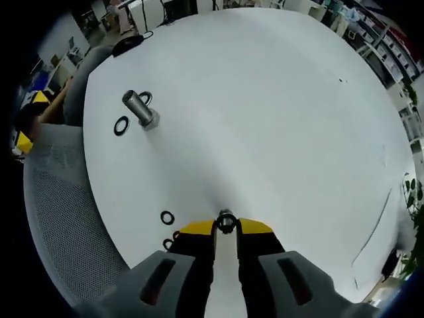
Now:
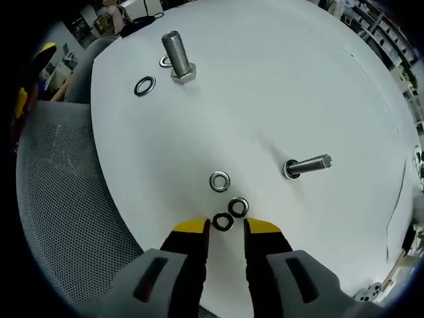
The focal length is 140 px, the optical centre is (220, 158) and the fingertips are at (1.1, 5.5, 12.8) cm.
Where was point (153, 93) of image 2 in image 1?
[127, 134]
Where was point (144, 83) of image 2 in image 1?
[121, 122]
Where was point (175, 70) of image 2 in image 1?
[141, 119]
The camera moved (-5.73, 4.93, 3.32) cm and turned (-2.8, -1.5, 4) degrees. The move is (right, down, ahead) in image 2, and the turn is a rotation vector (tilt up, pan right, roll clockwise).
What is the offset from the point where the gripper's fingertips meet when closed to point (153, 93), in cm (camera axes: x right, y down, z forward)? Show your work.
Match in image 1: (127, 134)
Lens distortion: too large to triangulate
Estimated depth ≈ 15.3 cm
Right of the camera ≈ -8.8 cm
Down from the camera ≈ -8.5 cm
From the fingertips = (right, down, depth) - fingertips = (-8.8, -8.5, 15.3) - (1.1, 5.5, 12.8) = (-9.9, -14.0, 2.5) cm
Is that point where the fingertips would close? no
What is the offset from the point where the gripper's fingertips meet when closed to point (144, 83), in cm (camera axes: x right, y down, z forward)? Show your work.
Match in image 1: (121, 122)
Lens distortion: too large to triangulate
Estimated depth ≈ 15.8 cm
Right of the camera ≈ -11.0 cm
Down from the camera ≈ -10.8 cm
From the fingertips = (right, down, depth) - fingertips = (-11.0, -10.8, 15.8) - (1.1, 5.5, 12.8) = (-12.1, -16.3, 3.0) cm
Is that point where the fingertips would close? no
